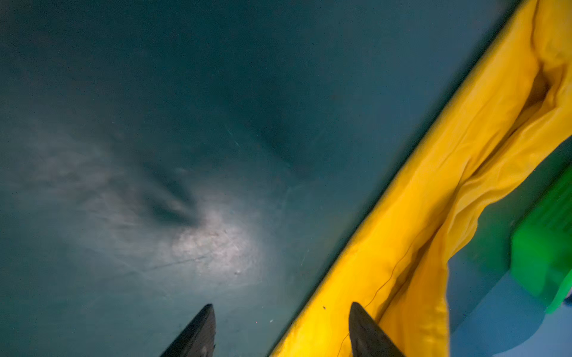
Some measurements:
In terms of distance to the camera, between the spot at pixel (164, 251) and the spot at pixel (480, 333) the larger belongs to the spot at pixel (480, 333).
